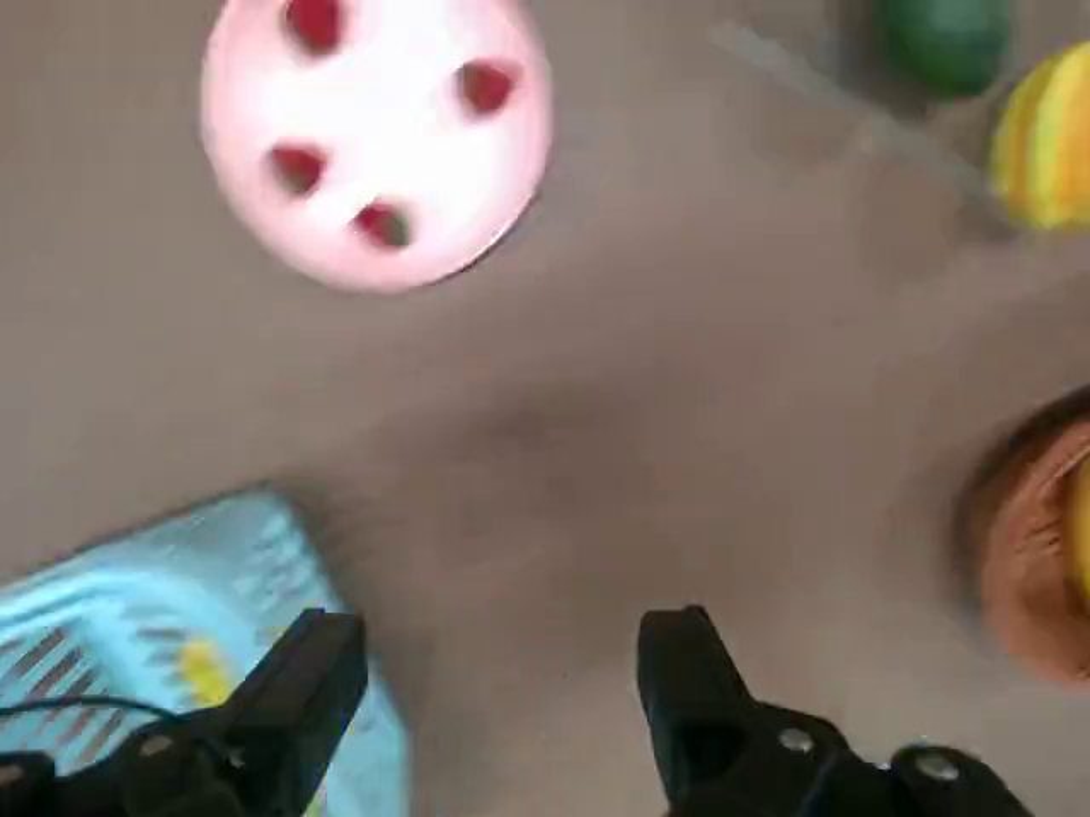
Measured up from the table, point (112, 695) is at 2.6 cm.
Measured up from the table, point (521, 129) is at 1.7 cm.
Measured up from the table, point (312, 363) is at 0.0 cm.
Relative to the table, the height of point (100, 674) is 2.5 cm.
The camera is 45.5 cm above the table.
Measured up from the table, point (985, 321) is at 0.0 cm.
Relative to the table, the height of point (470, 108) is 2.0 cm.
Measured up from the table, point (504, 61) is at 1.7 cm.
